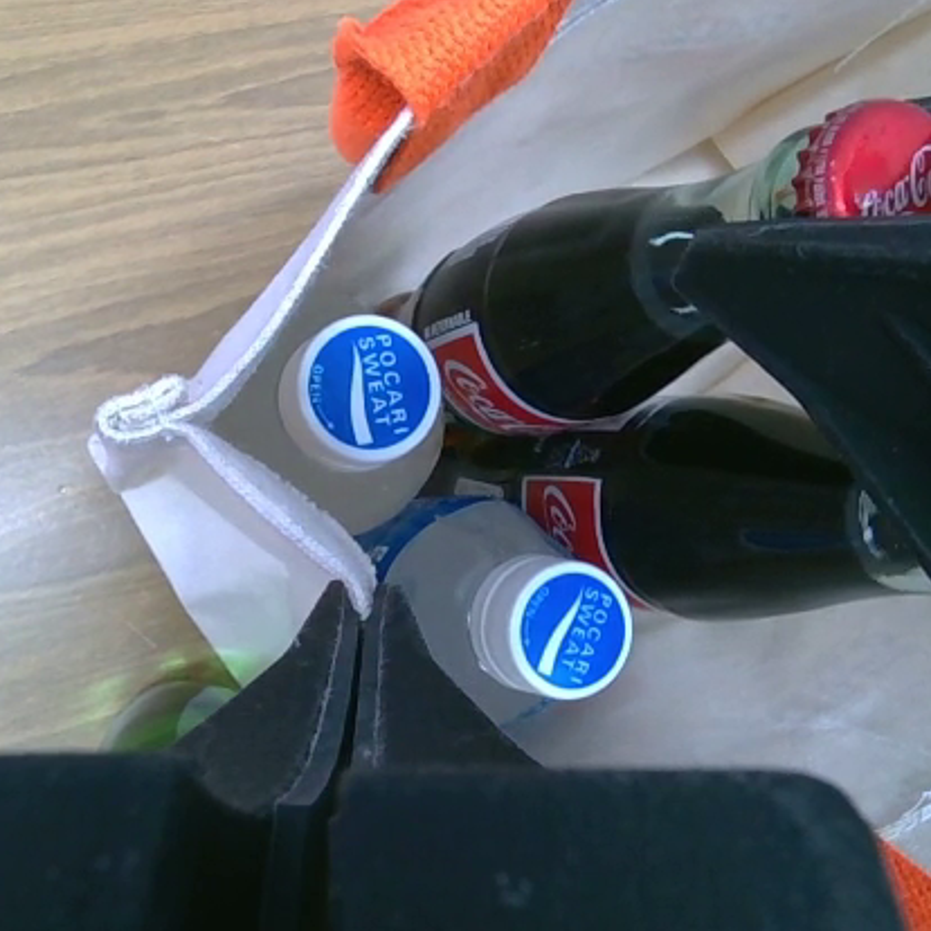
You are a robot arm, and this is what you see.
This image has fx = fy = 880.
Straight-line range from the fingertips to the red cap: 10.3 cm.
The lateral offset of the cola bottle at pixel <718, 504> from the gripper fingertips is 7.6 cm to the right.
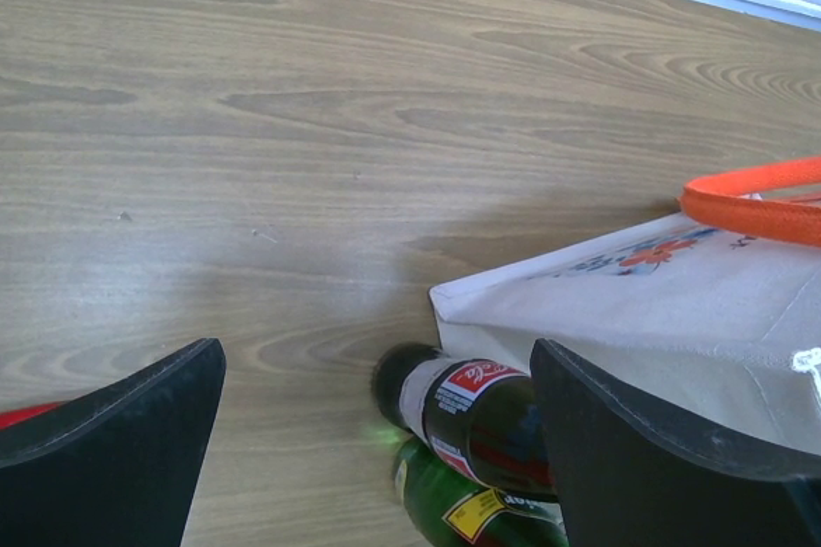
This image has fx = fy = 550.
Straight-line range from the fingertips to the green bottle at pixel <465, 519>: 18.2 cm.
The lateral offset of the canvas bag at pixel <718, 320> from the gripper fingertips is 12.7 cm to the right.
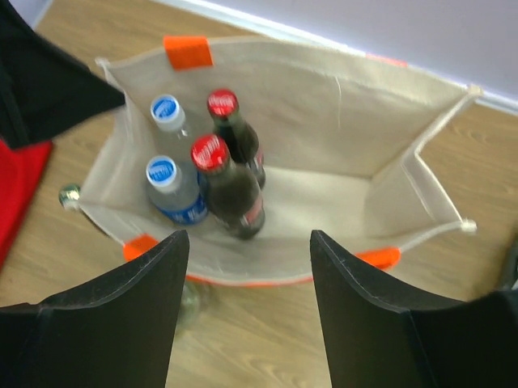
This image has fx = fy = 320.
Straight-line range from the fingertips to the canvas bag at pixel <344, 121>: 24.7 cm.
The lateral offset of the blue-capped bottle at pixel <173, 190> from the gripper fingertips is 8.0 cm to the left.
